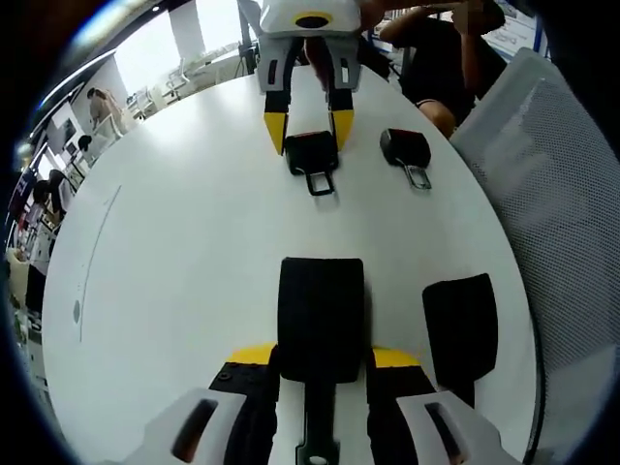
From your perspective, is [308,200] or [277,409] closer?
[277,409]

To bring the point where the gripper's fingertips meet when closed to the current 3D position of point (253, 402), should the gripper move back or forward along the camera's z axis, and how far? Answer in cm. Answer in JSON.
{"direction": "back", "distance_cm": 6.2}

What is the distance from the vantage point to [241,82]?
391mm

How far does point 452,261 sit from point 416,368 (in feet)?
0.36

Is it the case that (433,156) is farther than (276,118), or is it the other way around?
(433,156)

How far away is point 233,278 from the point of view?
0.486ft

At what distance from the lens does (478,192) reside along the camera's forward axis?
7.19 inches

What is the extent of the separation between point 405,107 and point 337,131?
0.657 ft

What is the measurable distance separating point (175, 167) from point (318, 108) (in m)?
0.23

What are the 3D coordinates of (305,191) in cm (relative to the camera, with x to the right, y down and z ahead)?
(-1.1, -5.0, 18.3)

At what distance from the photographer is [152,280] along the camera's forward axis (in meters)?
0.15

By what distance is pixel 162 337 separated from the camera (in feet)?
0.41

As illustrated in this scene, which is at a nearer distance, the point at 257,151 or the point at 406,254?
the point at 406,254

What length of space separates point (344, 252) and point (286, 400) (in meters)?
0.12

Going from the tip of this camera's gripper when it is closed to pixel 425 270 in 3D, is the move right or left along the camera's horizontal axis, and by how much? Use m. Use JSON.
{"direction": "right", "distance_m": 0.081}

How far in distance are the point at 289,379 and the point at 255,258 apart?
0.309ft

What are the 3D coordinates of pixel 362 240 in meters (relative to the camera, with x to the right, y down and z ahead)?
(0.035, -0.004, 0.159)

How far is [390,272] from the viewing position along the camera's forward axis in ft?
0.48

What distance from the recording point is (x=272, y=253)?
6.16 inches

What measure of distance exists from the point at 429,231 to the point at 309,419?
172 mm

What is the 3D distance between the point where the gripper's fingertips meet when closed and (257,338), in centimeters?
4.8

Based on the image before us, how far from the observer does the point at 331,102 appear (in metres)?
0.16

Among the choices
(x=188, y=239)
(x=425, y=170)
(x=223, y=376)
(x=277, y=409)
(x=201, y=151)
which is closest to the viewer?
(x=223, y=376)

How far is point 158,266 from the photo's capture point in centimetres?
15.4

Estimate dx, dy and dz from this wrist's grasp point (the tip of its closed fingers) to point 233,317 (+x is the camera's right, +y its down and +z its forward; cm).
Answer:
(-6.5, -0.6, 1.9)

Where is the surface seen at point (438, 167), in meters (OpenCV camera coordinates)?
(0.141, -0.092, 0.198)

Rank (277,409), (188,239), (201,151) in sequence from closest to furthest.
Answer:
(277,409)
(188,239)
(201,151)
